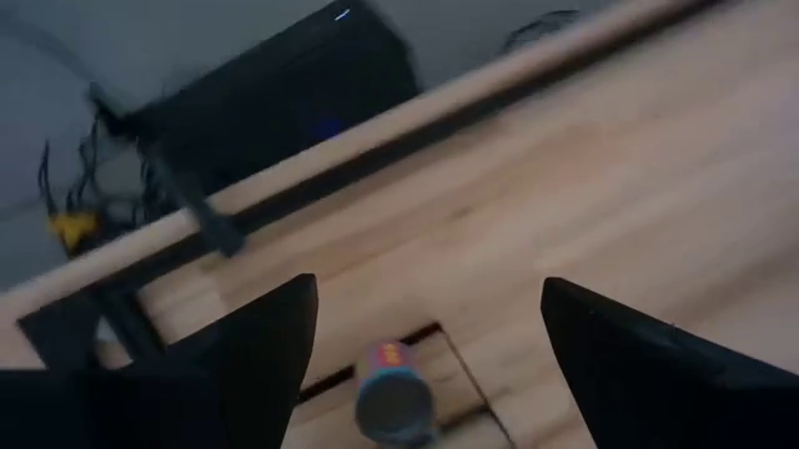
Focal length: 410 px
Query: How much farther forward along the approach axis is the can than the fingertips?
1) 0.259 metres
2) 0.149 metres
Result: 2) 0.149 metres
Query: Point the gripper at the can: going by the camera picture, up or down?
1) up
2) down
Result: 2) down
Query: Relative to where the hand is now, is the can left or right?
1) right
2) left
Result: 2) left
